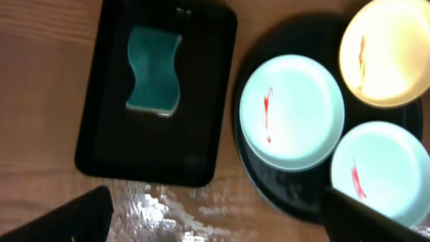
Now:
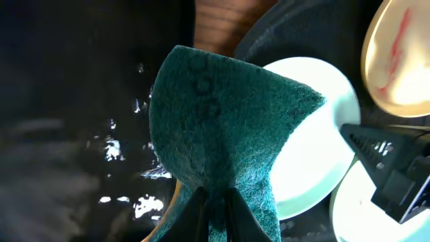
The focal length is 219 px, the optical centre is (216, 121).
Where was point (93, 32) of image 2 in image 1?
[181, 36]
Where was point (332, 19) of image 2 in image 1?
[315, 40]
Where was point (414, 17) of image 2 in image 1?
[368, 40]
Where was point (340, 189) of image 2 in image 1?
[335, 157]
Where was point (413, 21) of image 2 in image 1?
[368, 42]
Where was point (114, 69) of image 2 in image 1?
[188, 56]
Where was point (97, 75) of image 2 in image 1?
[179, 58]
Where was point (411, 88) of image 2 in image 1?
[380, 87]
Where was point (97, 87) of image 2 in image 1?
[178, 64]
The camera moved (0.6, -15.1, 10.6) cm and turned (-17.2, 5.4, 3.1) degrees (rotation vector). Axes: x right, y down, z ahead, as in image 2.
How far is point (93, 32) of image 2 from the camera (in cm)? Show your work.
In image 1: (181, 36)
Lens distortion: small
With the camera's turn undone = (181, 36) rotated by (17.2, -5.4, -3.1) degrees = (143, -53)
Disparity in y = -53 - 32 = -85 px
Pixels from centre = -53 - 121 = -174 px
Depth = (focal length * move down - pixels from centre * move ahead) / disparity = (219 * (-15.1) - (-174) * 10.6) / (-85) = (-3306.9 - (-1844.4)) / (-85) = -1462.5 / (-85) = 17.2 cm
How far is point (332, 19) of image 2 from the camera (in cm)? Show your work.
In image 1: (315, 40)
Lens distortion: small
With the camera's turn undone = (315, 40) rotated by (17.2, -5.4, -3.1) degrees = (299, -47)
Disparity in y = -47 - 19 = -66 px
Pixels from centre = -47 - 121 = -168 px
Depth = (focal length * move down - pixels from centre * move ahead) / disparity = (219 * (-15.1) - (-168) * 10.6) / (-66) = (-3306.9 - (-1780.8)) / (-66) = -1526.1 / (-66) = 23.1 cm
